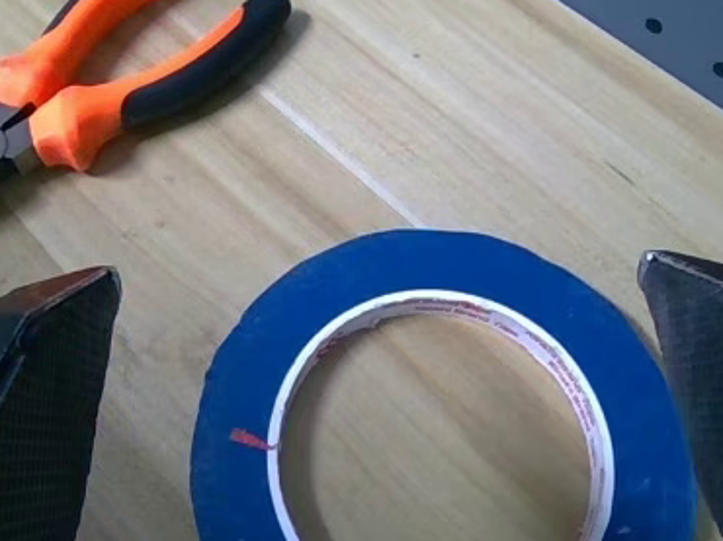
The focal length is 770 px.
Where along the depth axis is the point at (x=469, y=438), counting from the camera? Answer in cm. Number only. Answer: 19.2
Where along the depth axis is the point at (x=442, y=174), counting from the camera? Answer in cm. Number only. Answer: 22.5
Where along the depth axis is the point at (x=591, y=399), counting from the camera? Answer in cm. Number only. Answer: 18.9
